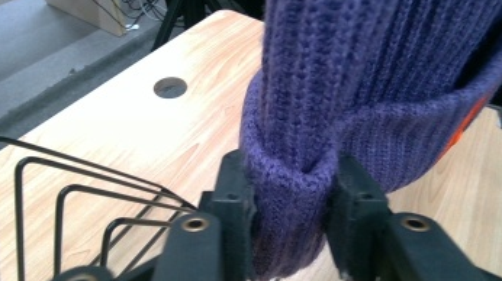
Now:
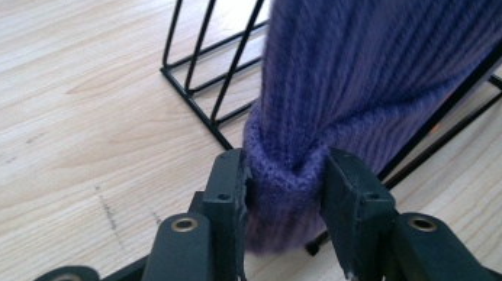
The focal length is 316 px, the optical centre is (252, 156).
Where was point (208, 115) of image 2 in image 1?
out of view
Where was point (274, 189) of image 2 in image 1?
moved
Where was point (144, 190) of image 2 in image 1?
out of view
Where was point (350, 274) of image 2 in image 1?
on the gripper
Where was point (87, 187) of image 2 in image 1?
out of view
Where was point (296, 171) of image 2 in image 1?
moved
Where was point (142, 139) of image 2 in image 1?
out of view
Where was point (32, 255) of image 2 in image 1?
out of view
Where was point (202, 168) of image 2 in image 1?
out of view
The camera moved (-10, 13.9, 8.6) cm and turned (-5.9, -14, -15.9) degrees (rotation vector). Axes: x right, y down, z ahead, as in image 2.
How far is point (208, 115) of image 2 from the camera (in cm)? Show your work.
In image 1: out of view, so can't triangulate
Depth by eye: about 20.5 cm
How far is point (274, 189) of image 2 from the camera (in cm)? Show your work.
In image 1: it moved, so can't triangulate
Depth by eye: about 9.3 cm
